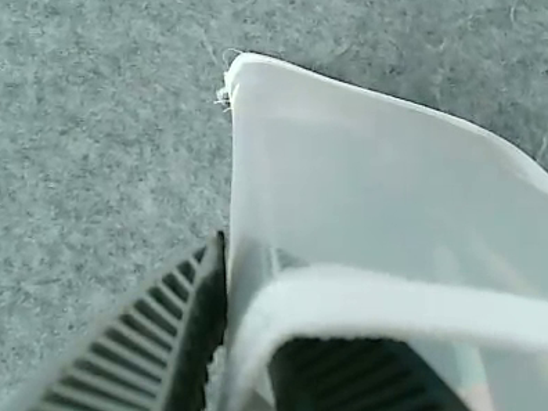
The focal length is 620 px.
| the spot at (x=334, y=385) z distance from camera | 3.7 inches |
| sensor-to-spot at (x=161, y=116) distance | 11.8 inches |
| dist the spot at (x=161, y=116) to the spot at (x=129, y=86) | 0.8 inches |
| the spot at (x=179, y=97) observed depth | 11.9 inches |
| the spot at (x=126, y=155) range from camera | 11.6 inches |
